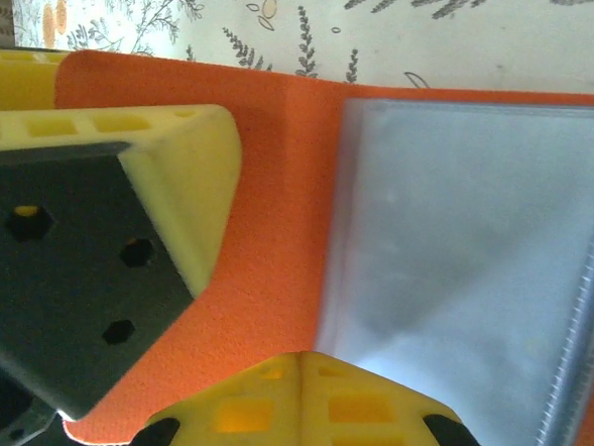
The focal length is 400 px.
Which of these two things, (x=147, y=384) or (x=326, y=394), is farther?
(x=147, y=384)

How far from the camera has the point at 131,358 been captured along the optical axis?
7.8 cm

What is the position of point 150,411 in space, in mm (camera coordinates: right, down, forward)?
(-41, 53, 110)

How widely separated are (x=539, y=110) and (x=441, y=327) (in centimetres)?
5.2

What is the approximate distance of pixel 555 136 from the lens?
0.075 meters

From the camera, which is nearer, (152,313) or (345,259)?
(152,313)

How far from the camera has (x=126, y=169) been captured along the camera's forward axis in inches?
2.38

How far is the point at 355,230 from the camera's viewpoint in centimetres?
10.8

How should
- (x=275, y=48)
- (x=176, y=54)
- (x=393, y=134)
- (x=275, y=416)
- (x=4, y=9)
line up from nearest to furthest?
(x=275, y=416) → (x=393, y=134) → (x=275, y=48) → (x=176, y=54) → (x=4, y=9)

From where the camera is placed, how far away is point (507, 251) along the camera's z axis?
0.269 feet

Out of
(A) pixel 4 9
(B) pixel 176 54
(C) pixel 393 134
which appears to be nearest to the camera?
(C) pixel 393 134

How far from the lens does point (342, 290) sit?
11.3 centimetres

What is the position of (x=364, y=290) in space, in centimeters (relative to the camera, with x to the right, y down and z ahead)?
(1.9, 1.8, 10.8)

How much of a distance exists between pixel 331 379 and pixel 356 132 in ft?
0.200

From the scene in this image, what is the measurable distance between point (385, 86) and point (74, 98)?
7.8 cm

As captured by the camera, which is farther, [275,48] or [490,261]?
[275,48]

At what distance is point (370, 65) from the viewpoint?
0.362 ft

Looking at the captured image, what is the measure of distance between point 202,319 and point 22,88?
0.079 meters

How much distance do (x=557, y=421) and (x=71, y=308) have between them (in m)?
0.096

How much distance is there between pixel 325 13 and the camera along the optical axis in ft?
0.393

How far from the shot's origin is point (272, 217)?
10.4cm

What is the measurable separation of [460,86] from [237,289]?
0.247 feet

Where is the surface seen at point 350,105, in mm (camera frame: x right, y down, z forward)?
(14, -31, 104)
